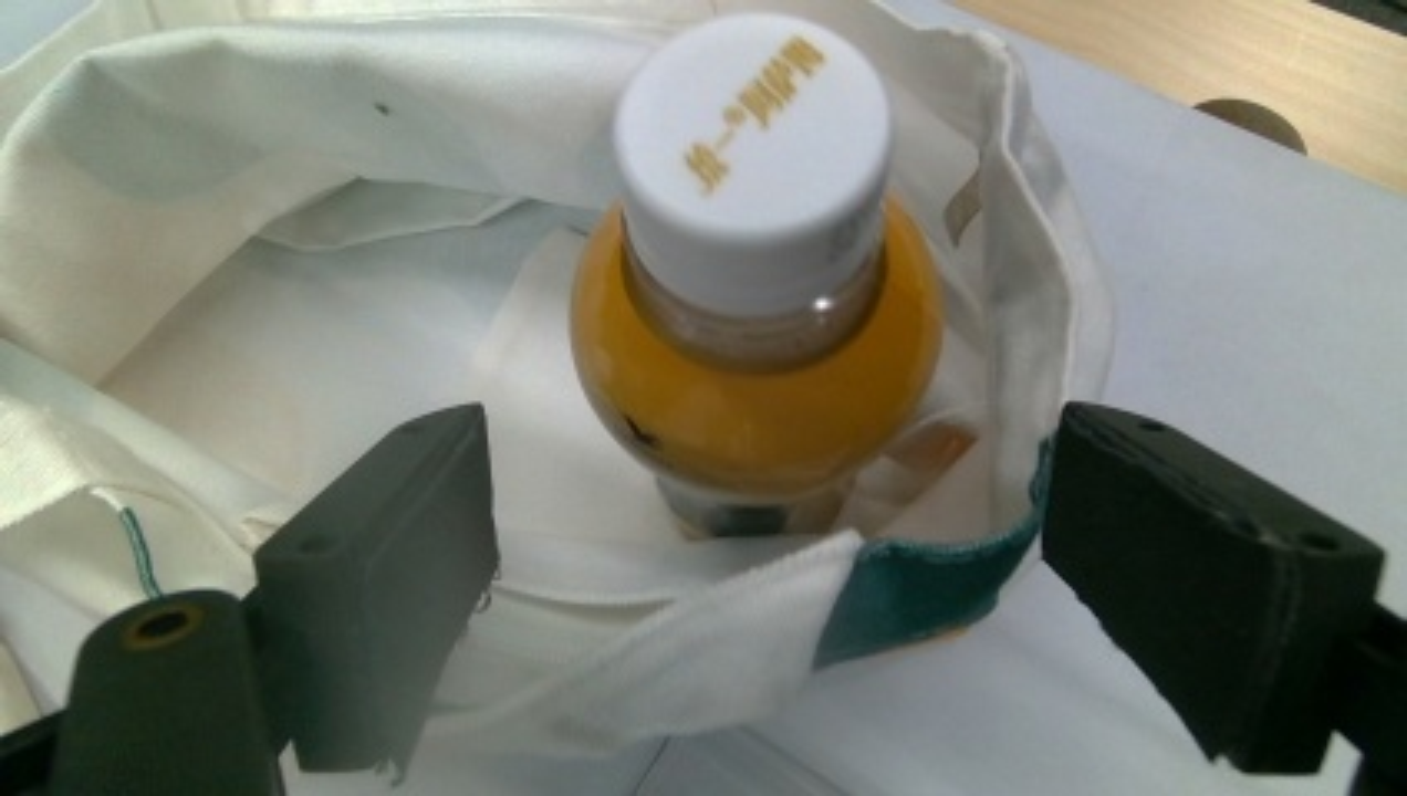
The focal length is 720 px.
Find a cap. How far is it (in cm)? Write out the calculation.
Pixel: (754, 127)
Edges: (622, 165), (887, 165)
Size in pixels = 887 - 622 = 265 px
Physical size ~ 2.7 cm
Depth = focal length * physical size / size in pixels = 720 * 2.7 / 265 = 7.3 cm
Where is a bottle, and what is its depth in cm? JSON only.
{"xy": [758, 293], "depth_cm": 7.9}
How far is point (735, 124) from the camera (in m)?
0.07
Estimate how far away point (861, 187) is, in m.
0.07
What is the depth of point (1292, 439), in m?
0.23
